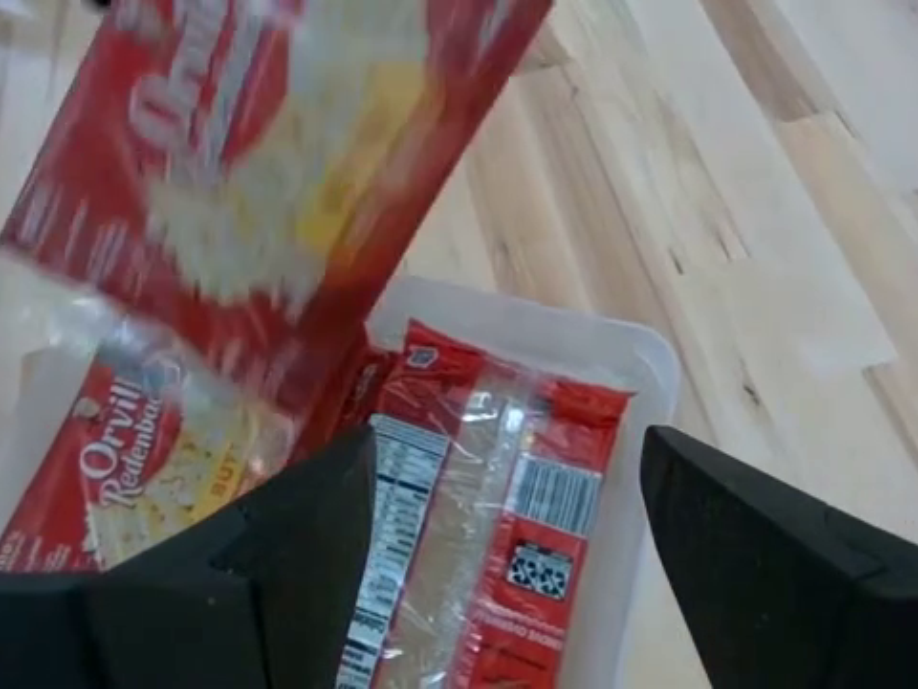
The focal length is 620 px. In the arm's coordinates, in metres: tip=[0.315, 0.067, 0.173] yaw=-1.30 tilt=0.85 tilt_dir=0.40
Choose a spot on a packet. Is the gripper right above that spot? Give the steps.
Packet: at (496, 431)
Spot straight below the gripper: (543, 576)
Offset right in the picture ≈ -0.017 m
Offset up in the picture ≈ 0.060 m
Picture right, in the arm's axes = (cos(yaw), sin(yaw)) = (cos(-1.30), sin(-1.30)) = (0.267, -0.964)
Picture up, in the arm's axes = (-sin(yaw), cos(yaw)) = (0.964, 0.267)
Move = offset right × picture right + offset up × picture up = -0.017 × (0.267, -0.964) + 0.060 × (0.964, 0.267) = (0.053, 0.032) m
Goal = tip + move = (0.315, 0.067) + (0.053, 0.032) = (0.368, 0.099) m
Length of the move = √(0.053² + 0.032²) = 0.062 m
Lined up (within 0.02 m)? 0.062 ≥ 0.02, so no
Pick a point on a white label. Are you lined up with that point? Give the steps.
White label: at (412, 448)
Spot straight below the gripper: (543, 576)
Offset right in the picture ≈ -0.052 m
Offset up in the picture ≈ 0.052 m
Picture right, in the arm's axes = (cos(yaw), sin(yaw)) = (cos(-1.30), sin(-1.30)) = (0.267, -0.964)
Picture up, in the arm's axes = (-sin(yaw), cos(yaw)) = (0.964, 0.267)
Move = offset right × picture right + offset up × picture up = -0.052 × (0.267, -0.964) + 0.052 × (0.964, 0.267) = (0.036, 0.064) m
Goal = tip + move = (0.315, 0.067) + (0.036, 0.064) = (0.351, 0.131) m
Length of the move = √(0.036² + 0.064²) = 0.073 m
Lined up (within 0.02 m)? 0.073 ≥ 0.02, so no
